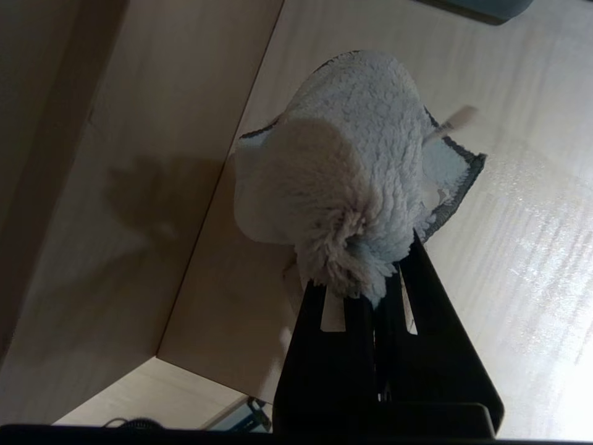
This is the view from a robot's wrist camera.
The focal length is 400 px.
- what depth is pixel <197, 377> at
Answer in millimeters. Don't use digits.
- Three hundred sixteen millimetres.
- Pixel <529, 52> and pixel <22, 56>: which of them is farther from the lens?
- Pixel <529, 52>.
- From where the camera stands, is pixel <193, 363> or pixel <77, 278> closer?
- Pixel <77, 278>.
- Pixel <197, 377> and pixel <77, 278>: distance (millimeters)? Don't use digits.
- One hundred sixty-five millimetres.
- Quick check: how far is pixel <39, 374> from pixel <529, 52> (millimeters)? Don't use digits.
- Three hundred forty-six millimetres.
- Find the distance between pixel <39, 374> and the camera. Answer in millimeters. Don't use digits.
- One hundred eighty millimetres.
